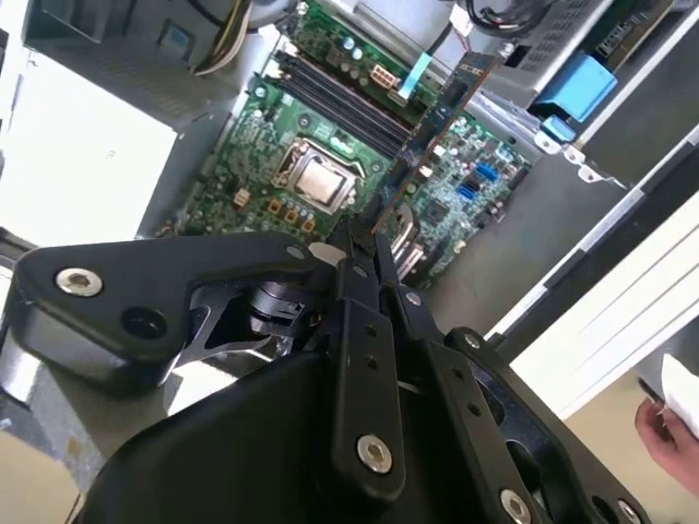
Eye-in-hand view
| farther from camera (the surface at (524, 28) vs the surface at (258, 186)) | the surface at (258, 186) |
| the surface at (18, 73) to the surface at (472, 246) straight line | 362 mm |
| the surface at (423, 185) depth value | 402 mm |
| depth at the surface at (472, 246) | 420 mm |
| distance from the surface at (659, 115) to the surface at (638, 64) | 58 mm |
